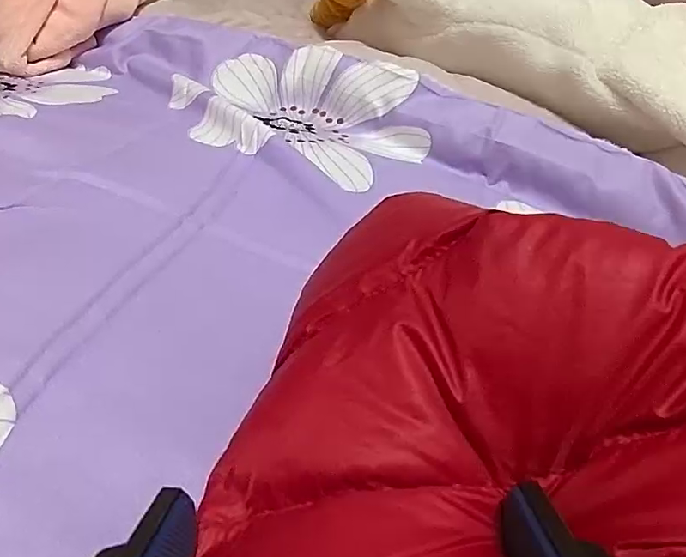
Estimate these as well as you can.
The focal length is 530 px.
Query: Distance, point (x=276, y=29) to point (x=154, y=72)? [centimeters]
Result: ~14.6 cm.
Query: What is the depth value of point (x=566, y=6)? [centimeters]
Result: ~44.1 cm.
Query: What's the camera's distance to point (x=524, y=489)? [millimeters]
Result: ~90 mm.
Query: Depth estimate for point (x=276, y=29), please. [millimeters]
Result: ~530 mm.
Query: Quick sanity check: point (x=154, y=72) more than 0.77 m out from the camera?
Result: No.
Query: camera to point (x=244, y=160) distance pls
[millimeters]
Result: ~333 mm.
